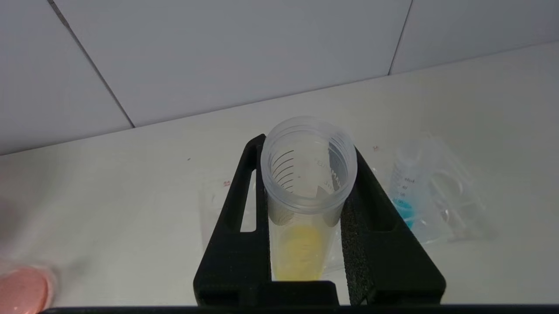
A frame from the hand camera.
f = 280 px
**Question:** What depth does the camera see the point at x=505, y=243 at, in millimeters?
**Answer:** 287

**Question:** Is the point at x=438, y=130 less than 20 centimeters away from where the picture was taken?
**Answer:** no

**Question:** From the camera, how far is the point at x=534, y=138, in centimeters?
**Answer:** 36.7

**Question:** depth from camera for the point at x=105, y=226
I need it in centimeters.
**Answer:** 31.7

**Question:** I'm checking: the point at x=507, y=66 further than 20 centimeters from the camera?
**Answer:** yes

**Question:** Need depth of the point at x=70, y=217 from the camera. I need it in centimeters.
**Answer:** 32.5

